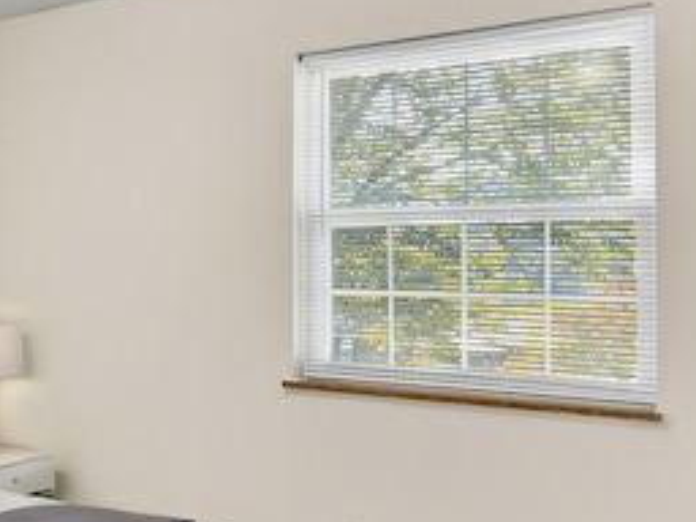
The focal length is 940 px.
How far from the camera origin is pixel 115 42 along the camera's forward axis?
4.17 metres

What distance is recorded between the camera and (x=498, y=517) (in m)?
3.37

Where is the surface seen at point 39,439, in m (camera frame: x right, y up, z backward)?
(-1.48, -0.85, -4.35)

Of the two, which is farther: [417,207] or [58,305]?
[58,305]

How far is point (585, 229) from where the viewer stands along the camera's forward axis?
3298 mm

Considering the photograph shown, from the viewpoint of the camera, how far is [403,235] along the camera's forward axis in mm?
3615

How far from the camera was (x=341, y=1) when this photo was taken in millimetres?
3655

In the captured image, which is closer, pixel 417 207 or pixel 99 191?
pixel 417 207

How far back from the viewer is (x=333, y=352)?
3.76m

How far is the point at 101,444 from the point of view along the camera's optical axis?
13.8ft

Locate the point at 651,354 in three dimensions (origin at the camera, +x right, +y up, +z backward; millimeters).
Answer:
(955, -300, -3209)

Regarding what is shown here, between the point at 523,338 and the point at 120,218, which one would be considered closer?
the point at 523,338

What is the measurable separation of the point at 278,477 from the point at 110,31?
83.4 inches

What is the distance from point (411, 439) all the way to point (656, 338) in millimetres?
910

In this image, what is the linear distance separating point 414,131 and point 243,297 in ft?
3.18

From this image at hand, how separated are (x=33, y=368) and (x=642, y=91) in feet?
9.57

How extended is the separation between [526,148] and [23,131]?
2.44m

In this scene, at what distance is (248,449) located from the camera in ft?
12.6

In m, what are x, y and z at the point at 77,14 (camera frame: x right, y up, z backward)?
(-1.27, 1.16, -4.27)

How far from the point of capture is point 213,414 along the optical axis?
3.93 meters

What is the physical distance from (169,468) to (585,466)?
5.72ft
